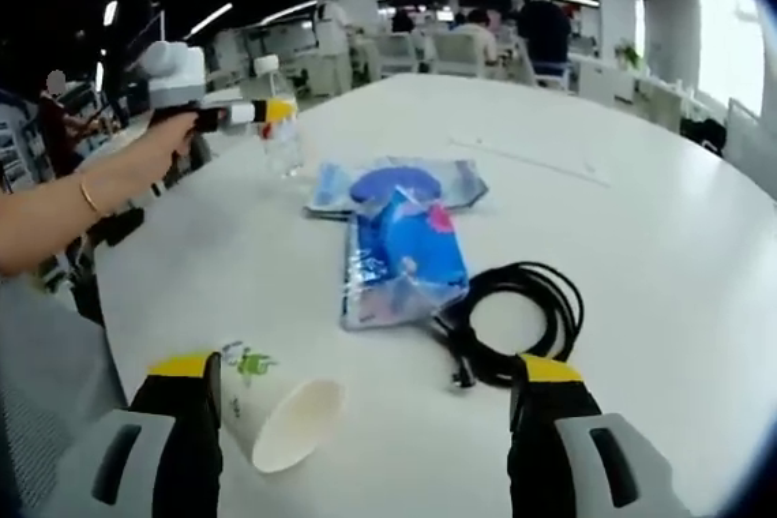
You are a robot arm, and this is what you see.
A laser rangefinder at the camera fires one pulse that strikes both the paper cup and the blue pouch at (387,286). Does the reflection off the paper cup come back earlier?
yes
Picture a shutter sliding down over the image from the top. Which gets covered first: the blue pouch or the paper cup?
the blue pouch
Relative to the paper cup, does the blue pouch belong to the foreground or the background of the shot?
the background
